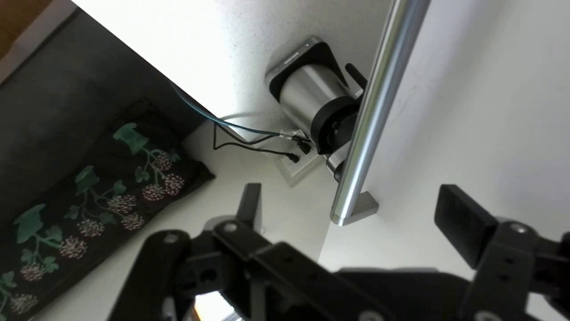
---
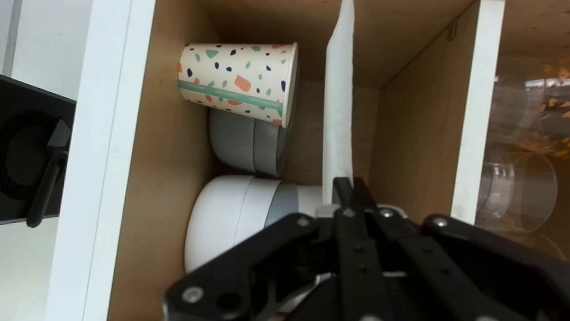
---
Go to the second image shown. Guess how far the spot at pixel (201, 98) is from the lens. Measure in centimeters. About 32.9 cm
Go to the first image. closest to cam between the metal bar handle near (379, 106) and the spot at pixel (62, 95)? The metal bar handle near (379, 106)
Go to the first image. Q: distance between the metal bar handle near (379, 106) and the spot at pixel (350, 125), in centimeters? About 46.5 cm
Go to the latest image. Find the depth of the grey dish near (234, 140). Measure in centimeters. About 42.9 cm
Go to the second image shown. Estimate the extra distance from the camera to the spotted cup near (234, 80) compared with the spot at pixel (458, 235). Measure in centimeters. About 20.1 cm
